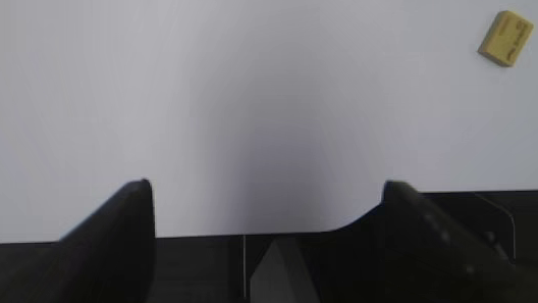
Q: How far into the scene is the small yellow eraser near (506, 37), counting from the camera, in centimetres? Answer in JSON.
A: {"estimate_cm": 32.7}
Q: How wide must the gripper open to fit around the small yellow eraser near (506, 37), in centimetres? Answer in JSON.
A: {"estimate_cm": 2.3}
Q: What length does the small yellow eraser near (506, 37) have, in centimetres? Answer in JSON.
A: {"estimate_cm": 3.3}
